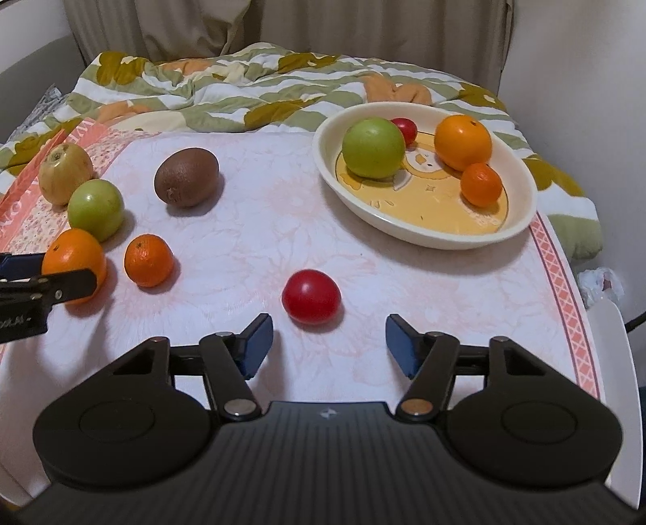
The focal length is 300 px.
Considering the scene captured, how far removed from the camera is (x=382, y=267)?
0.659 feet

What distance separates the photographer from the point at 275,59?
3.111 feet

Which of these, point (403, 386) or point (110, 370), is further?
point (403, 386)

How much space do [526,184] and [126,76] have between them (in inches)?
46.04

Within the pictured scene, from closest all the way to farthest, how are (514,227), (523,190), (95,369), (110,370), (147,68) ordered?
(110,370), (95,369), (514,227), (523,190), (147,68)

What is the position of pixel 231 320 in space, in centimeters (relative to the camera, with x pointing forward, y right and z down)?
(17.3, -5.7, 4.4)

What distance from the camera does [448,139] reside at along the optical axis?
0.24 m

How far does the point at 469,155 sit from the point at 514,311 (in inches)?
5.50

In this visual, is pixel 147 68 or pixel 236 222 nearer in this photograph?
pixel 236 222

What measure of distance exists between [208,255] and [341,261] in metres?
0.09

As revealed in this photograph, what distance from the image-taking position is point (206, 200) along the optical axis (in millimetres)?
240

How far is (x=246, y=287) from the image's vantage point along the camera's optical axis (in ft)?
0.62

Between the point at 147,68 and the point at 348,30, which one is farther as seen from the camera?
the point at 348,30

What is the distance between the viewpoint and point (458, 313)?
17.8 cm

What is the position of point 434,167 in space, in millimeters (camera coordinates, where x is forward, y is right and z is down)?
(267, 102, -76)

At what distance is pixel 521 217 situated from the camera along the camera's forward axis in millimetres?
196

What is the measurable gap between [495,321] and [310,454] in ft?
0.57

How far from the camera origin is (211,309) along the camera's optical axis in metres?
0.18

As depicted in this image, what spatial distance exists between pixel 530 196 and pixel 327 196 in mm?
173

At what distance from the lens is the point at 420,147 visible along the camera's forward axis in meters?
0.29

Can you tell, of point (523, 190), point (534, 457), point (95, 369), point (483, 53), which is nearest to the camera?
point (534, 457)

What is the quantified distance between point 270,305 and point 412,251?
105mm

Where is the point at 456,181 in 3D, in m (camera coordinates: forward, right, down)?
(0.255, 0.119, -0.062)
